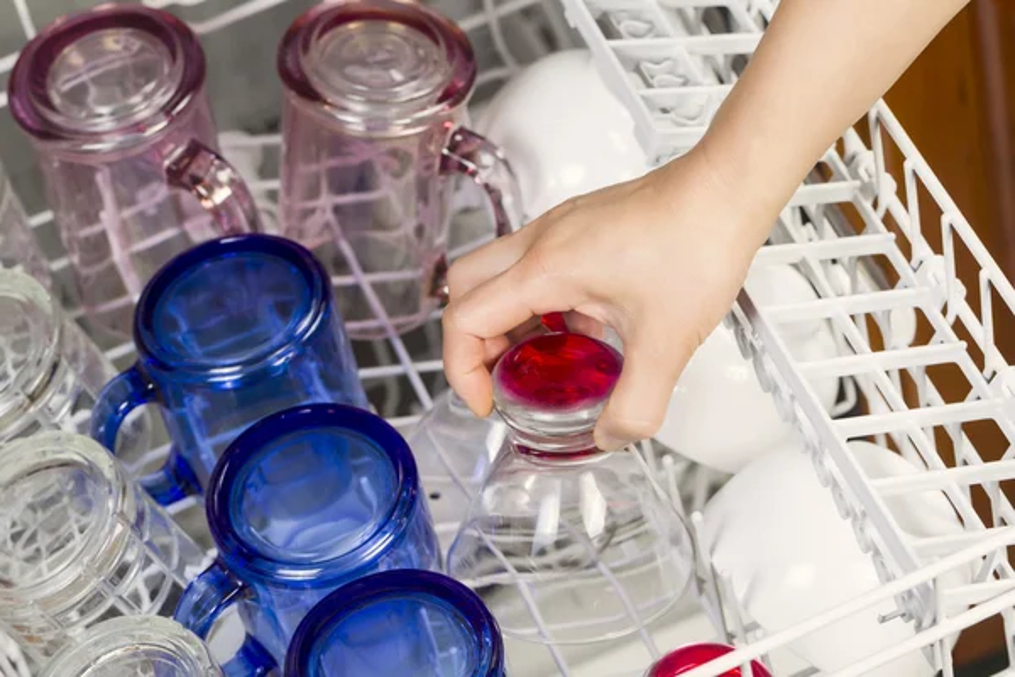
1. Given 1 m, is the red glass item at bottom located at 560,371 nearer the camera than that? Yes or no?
Yes.
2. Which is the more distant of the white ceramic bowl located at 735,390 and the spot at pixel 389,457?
The white ceramic bowl located at 735,390 is the more distant one.
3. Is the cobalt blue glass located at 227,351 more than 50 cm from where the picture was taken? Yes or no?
Yes.
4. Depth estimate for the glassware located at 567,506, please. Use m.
Looks like 0.773 m.
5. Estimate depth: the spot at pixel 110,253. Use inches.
Depth: 36.9 in.
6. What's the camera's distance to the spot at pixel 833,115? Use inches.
About 27.3 in.
